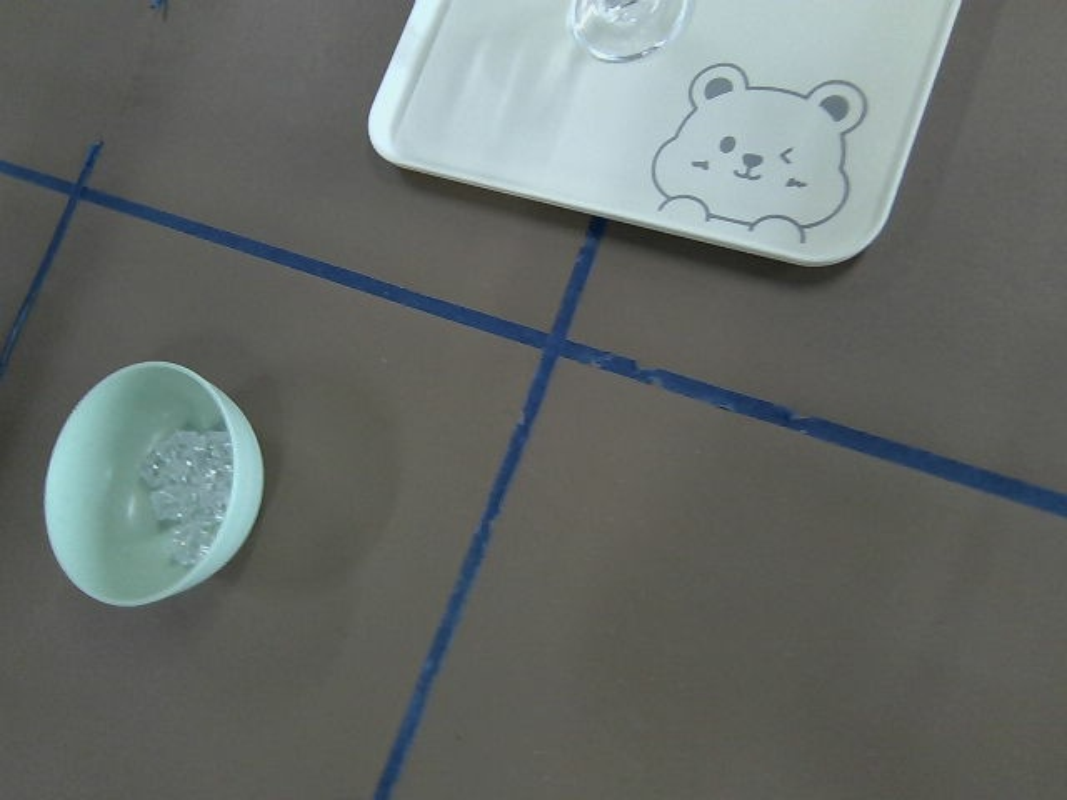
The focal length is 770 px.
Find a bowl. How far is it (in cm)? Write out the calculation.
Pixel: (109, 542)
Edges: (64, 570), (233, 401)
Size in the image = √((233 - 64)² + (570 - 401)²) = 239 px
Real size ≈ 13.9 cm
Distance = focal length · real size / size in the image = 770 · 13.9 / 239 = 44.8 cm
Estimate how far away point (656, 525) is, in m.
0.388
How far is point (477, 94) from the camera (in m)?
0.474
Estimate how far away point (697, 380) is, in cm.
39.6
